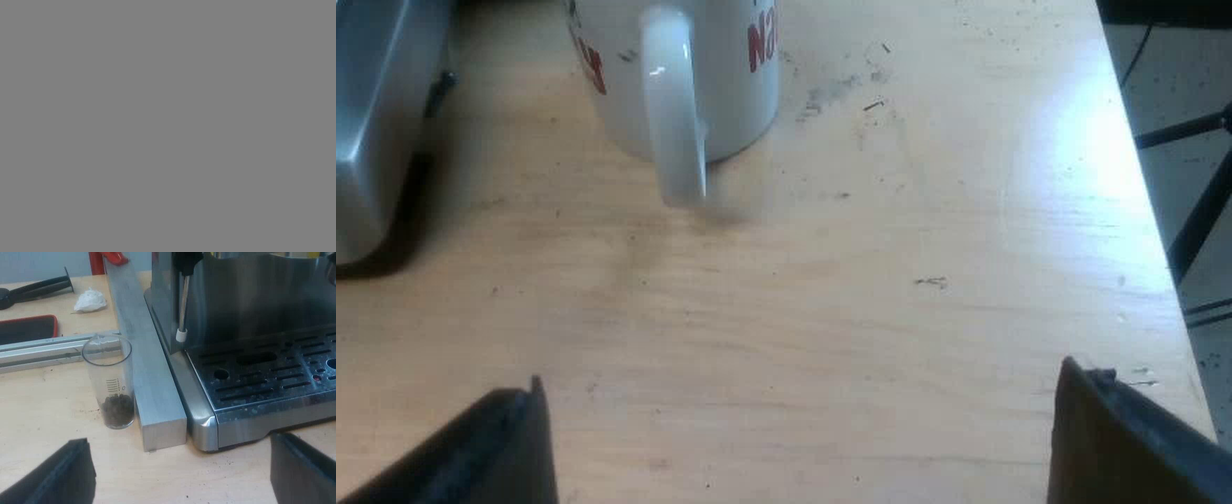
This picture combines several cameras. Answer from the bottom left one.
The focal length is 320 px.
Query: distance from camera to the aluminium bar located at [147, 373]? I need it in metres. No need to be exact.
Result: The depth is 0.40 m.
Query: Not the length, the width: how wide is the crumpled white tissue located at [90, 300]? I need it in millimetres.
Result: Somewhere near 51 mm.
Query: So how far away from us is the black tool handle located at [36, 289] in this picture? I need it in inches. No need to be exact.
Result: Somewhere near 23 in.
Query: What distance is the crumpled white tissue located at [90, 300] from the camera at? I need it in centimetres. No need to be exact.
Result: 56 cm from the camera.
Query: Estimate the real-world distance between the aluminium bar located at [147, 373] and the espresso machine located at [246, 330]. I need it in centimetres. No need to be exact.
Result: Close to 15 cm.
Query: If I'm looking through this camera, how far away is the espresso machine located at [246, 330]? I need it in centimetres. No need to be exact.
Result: The depth is 43 cm.
